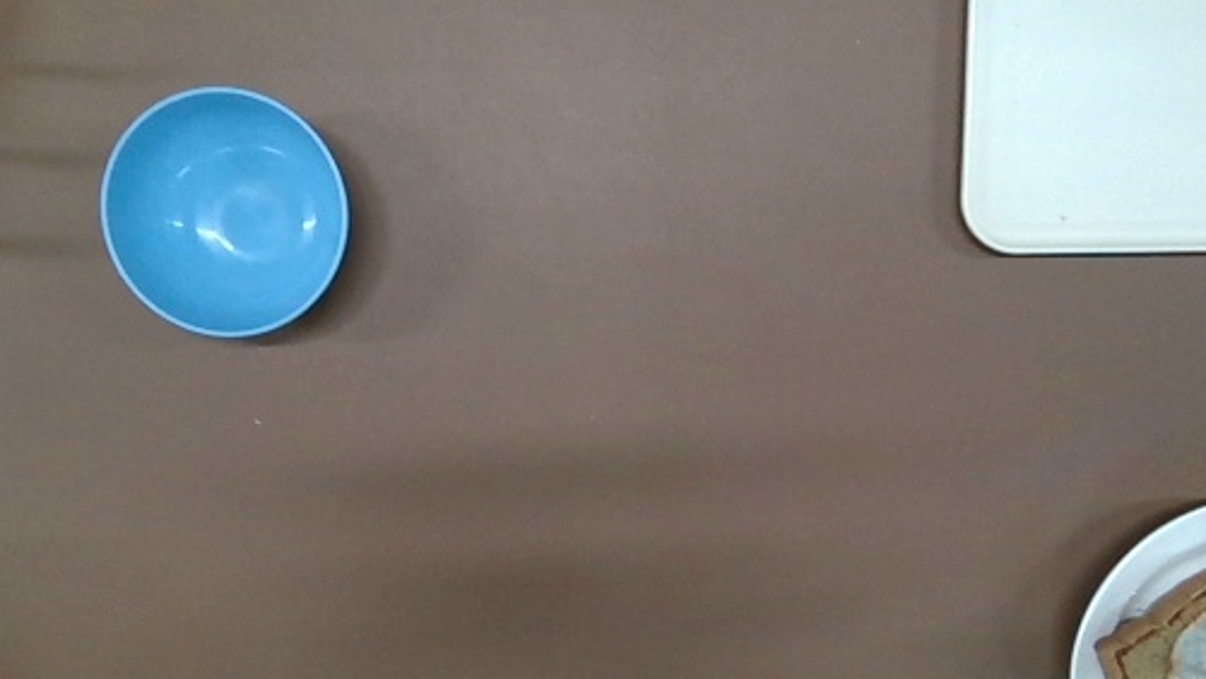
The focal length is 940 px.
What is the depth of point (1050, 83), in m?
0.549
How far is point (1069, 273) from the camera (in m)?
0.564
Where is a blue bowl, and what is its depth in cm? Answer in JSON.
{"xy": [225, 208], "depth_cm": 54.0}
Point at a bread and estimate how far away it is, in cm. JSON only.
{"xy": [1139, 648], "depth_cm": 55.3}
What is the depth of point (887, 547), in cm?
58.5
